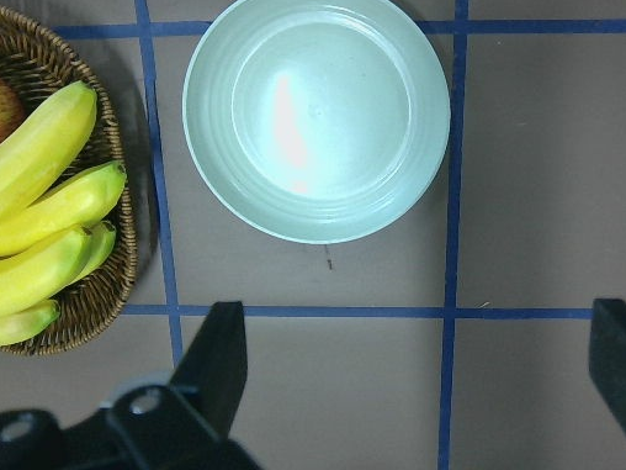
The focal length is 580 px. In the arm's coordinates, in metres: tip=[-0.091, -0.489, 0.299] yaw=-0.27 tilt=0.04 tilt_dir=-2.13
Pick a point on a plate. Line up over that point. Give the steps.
Plate: at (317, 111)
Where the gripper would land: (403, 128)
Error right in the picture: about -0.066 m
Error up in the picture: about 0.014 m
Picture right, in the arm's axes = (cos(yaw), sin(yaw)) = (cos(-0.27), sin(-0.27)) = (0.964, -0.267)
Picture up, in the arm's axes = (-sin(yaw), cos(yaw)) = (0.267, 0.964)
Move = error right * picture right + error up * picture up = -0.066 * (0.964, -0.267) + 0.014 * (0.267, 0.964) = (-0.060, 0.031) m
Goal = tip + move = (-0.091, -0.489) + (-0.060, 0.031) = (-0.151, -0.458) m
Length of the move = sqrt((-0.060)^2 + 0.031^2) = 0.068 m
Lined up before the move (within 0.02 m)? 0.068 >= 0.02, so no
